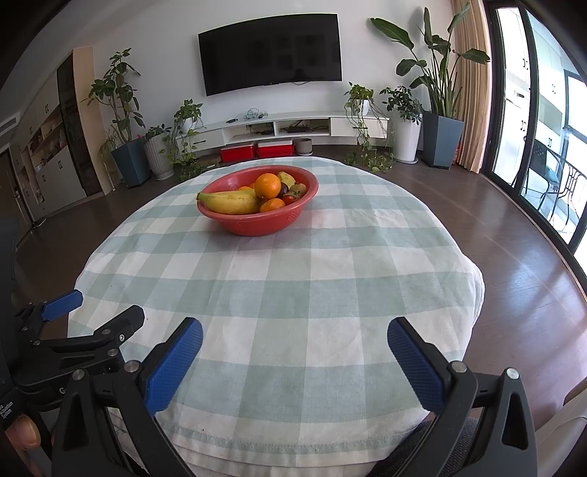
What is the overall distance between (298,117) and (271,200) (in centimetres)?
184.4

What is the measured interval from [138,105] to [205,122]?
91.2 cm

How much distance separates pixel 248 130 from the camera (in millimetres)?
2039

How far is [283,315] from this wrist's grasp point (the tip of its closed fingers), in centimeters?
10.5

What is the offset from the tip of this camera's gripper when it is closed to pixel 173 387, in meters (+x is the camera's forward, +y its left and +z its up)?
(-0.058, 0.051, -0.018)

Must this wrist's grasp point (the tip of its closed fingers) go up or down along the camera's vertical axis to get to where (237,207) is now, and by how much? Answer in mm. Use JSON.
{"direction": "up", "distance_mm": 101}

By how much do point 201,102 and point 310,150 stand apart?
1.285m

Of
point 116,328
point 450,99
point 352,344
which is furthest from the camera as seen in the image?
point 450,99

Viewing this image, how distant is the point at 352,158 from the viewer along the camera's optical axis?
187.7cm

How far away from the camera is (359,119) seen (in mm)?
1615

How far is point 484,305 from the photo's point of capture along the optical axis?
734mm

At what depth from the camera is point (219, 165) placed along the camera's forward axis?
203.6 centimetres

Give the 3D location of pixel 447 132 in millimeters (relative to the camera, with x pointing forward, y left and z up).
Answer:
(1482, -1409, 1130)

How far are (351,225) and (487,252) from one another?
46.27 inches

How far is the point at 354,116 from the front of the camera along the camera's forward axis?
1.612 metres

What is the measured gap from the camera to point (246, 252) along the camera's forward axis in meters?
0.309

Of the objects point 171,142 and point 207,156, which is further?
point 207,156

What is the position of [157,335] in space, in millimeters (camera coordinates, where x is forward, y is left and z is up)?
(213, 157, -92)

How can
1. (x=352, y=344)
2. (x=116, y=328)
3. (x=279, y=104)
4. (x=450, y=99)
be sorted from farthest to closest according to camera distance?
(x=279, y=104) → (x=450, y=99) → (x=352, y=344) → (x=116, y=328)

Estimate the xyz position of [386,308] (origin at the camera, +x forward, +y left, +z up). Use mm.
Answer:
(223, -100, -57)

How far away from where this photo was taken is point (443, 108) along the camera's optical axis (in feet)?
4.510

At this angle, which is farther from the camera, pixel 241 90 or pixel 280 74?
pixel 241 90

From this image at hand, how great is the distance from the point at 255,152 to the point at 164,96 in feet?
4.244

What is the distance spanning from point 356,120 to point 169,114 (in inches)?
76.34

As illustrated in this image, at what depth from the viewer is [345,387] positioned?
0.545ft

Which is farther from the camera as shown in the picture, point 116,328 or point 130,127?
point 130,127

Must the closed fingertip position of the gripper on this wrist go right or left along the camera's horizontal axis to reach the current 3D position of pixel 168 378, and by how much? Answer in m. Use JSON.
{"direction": "left", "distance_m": 0.051}
